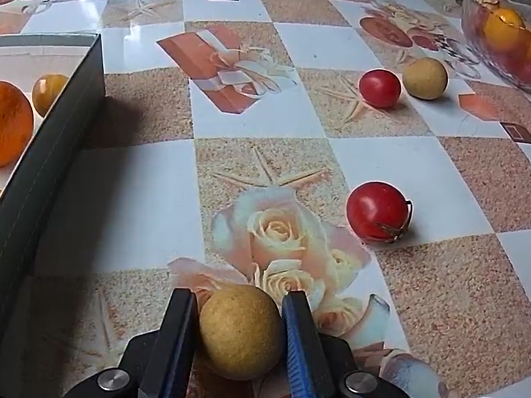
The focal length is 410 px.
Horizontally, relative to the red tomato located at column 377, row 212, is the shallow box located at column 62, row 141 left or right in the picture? Left
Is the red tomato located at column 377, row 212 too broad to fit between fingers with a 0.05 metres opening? No
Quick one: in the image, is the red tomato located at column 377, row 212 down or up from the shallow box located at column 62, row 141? Down
